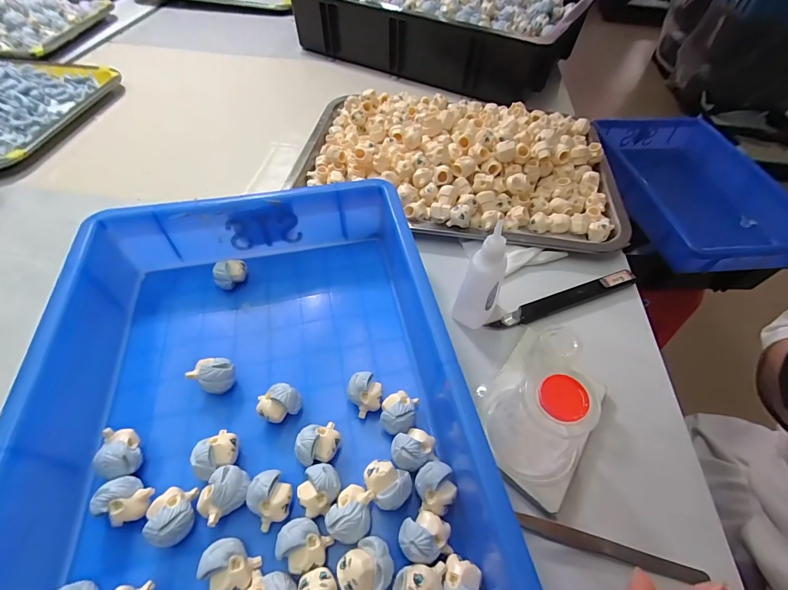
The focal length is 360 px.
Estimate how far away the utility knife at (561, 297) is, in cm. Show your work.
Opposite edges: (488, 327), (634, 275)
Real size parallel to the image plane ≈ 13.4 cm
Size in the image = √((634 − 488)² + (327 − 275)²) = 155 px
Distance from the camera = focal length × real size / size in the image = 360 × 13.4 / 155 = 31.1 cm
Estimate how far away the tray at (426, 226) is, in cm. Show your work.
Opposite edges: (300, 152), (631, 228)
Real size parallel to the image plane ≈ 38.5 cm
Size in the image = √((631 − 300)² + (228 − 152)²) = 340 px
Distance from the camera = focal length × real size / size in the image = 360 × 38.5 / 340 = 40.8 cm
